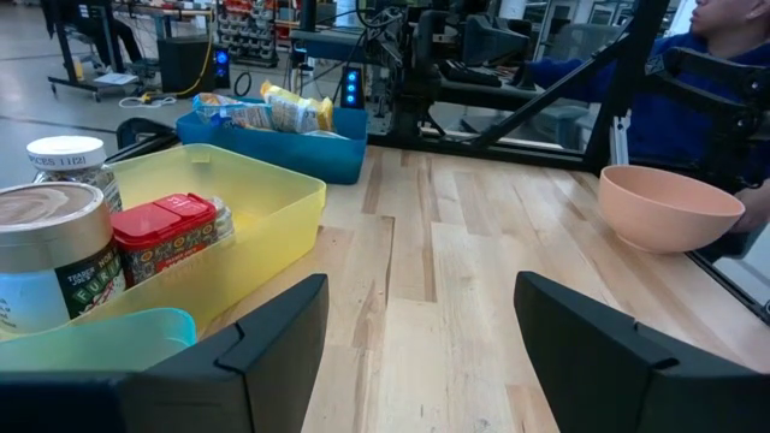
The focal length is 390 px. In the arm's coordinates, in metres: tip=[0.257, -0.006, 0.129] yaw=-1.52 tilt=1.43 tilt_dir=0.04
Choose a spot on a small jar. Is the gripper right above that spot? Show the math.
Small jar: pixel (67, 156)
Where the gripper would land: below the picture
Gap right in the picture: about -0.236 m
Gap up in the picture: about 0.176 m
Picture right, in the arm's axes = (cos(yaw), sin(yaw)) = (cos(-1.52), sin(-1.52)) = (0.051, -0.999)
Picture up, in the arm's axes = (-sin(yaw), cos(yaw)) = (0.999, 0.051)
Move = gap right * picture right + gap up * picture up = -0.236 * (0.051, -0.999) + 0.176 * (0.999, 0.051) = (0.164, 0.245) m
Goal = tip + move = (0.257, -0.006) + (0.164, 0.245) = (0.421, 0.239) m
Distance to move = sqrt(0.164^2 + 0.245^2) = 0.295 m
Lined up (within 0.02 m)? 0.295 >= 0.02, so no
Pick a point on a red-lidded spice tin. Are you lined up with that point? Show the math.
Red-lidded spice tin: pixel (164, 229)
Where the gripper would land: below the picture
Gap right in the picture: about -0.148 m
Gap up in the picture: about 0.128 m
Picture right, in the arm's axes = (cos(yaw), sin(yaw)) = (cos(-1.52), sin(-1.52)) = (0.051, -0.999)
Picture up, in the arm's axes = (-sin(yaw), cos(yaw)) = (0.999, 0.051)
Move = gap right * picture right + gap up * picture up = -0.148 * (0.051, -0.999) + 0.128 * (0.999, 0.051) = (0.120, 0.154) m
Goal = tip + move = (0.257, -0.006) + (0.120, 0.154) = (0.377, 0.148) m
Distance to move = sqrt(0.120^2 + 0.154^2) = 0.195 m
Lined up (within 0.02 m)? 0.195 >= 0.02, so no
